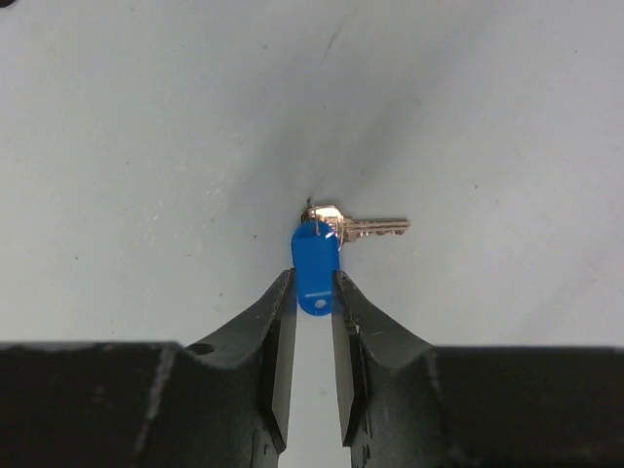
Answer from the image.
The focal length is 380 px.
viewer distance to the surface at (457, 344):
21 centimetres.
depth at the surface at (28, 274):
17 centimetres.
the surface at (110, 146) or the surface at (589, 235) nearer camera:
The surface at (110, 146).
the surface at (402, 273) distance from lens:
19 centimetres.
